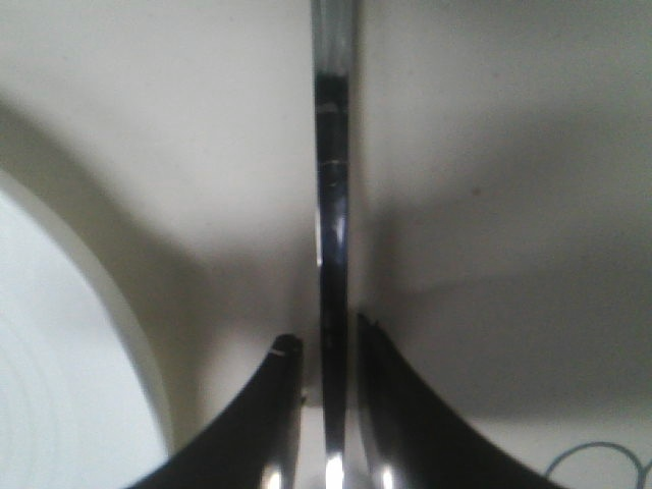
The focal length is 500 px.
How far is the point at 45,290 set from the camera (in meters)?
0.12

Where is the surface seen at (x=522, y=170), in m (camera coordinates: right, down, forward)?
(0.044, -0.014, 0.112)

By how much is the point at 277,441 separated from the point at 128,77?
0.09 metres

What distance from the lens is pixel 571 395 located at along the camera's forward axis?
123 millimetres

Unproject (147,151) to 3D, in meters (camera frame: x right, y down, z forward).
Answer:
(-0.041, -0.019, 0.118)

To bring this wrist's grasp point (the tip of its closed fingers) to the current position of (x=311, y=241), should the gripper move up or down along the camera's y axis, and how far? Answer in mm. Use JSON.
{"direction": "up", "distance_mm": 30}

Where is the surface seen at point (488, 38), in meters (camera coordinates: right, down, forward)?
(0.035, -0.041, 0.106)

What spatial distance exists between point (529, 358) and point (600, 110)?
59 millimetres

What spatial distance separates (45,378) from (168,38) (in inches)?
3.65

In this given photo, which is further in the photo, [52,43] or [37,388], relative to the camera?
[37,388]

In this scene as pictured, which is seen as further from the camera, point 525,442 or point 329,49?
point 525,442

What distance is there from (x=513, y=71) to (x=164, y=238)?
8.8 cm

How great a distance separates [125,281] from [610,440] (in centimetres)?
12.7

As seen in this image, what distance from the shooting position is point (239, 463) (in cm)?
6.7

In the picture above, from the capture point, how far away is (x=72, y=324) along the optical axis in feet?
0.41

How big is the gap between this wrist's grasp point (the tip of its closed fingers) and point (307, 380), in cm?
1.5

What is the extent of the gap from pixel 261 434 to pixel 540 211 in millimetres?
78

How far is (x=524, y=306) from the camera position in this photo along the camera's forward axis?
4.70 inches

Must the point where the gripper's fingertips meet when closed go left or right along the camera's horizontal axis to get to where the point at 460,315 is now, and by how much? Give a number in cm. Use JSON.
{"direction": "right", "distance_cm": 3.0}

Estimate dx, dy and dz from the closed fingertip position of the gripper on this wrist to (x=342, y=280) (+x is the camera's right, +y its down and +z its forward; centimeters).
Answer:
(0.2, -2.0, 0.3)

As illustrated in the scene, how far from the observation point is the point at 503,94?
0.357ft

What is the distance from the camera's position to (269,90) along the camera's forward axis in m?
0.11

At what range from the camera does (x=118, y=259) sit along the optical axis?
0.411 feet

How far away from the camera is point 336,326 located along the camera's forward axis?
0.12 meters

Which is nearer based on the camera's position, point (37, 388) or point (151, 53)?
point (151, 53)
